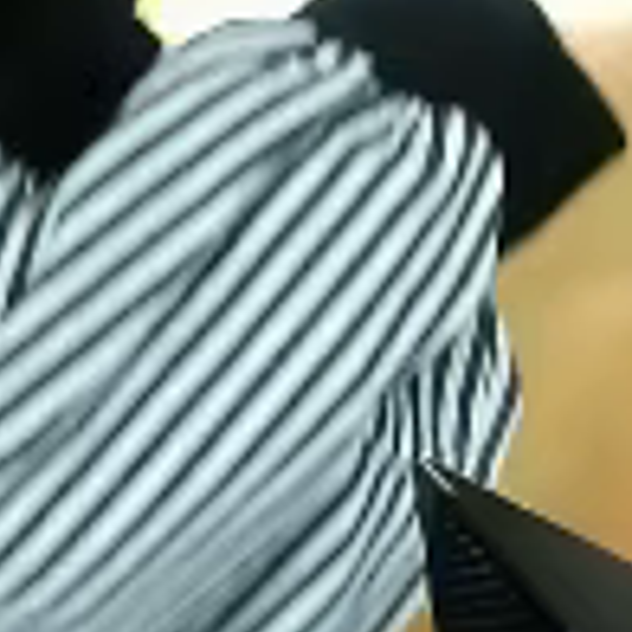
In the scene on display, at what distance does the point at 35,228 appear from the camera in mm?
334

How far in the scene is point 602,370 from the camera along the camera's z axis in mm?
393

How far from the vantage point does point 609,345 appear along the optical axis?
393mm

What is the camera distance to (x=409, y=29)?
1.212ft

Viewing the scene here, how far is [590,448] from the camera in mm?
398

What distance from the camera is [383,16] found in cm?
36.8
